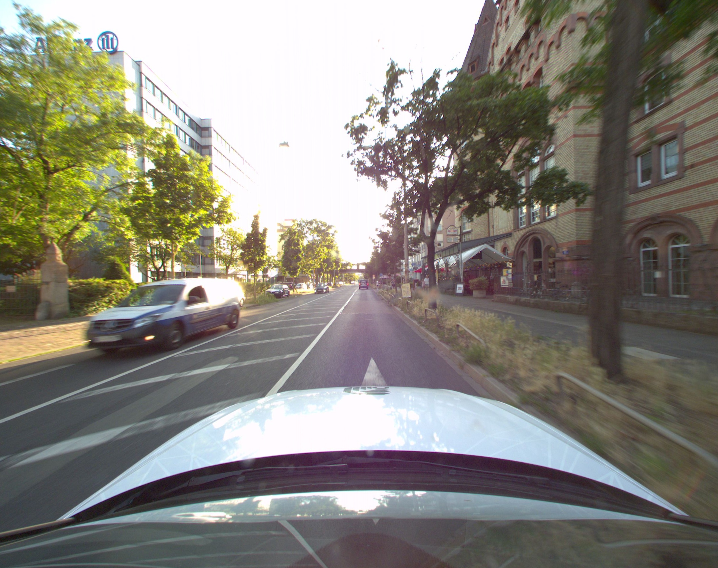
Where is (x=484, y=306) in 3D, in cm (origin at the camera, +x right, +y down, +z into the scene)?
(561, 97, 1246)

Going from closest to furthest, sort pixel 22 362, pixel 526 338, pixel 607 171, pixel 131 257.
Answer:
pixel 607 171 → pixel 526 338 → pixel 22 362 → pixel 131 257

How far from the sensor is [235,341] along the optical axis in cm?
729

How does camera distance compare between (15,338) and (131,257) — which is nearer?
(15,338)

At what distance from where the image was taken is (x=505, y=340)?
19.0ft

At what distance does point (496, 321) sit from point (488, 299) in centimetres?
828

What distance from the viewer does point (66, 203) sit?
13796 millimetres

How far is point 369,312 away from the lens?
14282 millimetres

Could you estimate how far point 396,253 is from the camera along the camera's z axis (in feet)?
83.0

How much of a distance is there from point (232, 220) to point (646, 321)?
16946 mm

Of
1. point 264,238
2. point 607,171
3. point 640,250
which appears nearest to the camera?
point 607,171

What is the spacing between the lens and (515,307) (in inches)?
445

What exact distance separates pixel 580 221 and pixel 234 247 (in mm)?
42128

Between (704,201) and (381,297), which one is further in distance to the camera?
(381,297)

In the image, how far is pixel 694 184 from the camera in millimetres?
10432

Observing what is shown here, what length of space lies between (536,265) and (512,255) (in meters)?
4.33

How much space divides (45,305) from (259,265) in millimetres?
12579

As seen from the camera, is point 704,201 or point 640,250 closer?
point 704,201

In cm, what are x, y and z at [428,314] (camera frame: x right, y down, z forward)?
(257, 111, 1027)

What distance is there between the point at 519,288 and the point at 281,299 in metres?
21.6

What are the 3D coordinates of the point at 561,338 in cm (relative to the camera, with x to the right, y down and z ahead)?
(295, 79, 403)

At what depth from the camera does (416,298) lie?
16.2m

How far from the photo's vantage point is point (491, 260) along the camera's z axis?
22.2 meters
